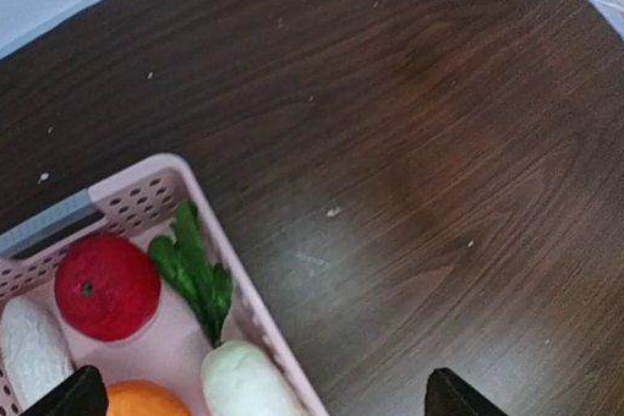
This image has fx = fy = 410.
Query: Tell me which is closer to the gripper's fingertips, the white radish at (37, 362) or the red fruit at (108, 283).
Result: The red fruit
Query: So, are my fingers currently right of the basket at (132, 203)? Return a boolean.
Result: True
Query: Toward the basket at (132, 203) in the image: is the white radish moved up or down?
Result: Up
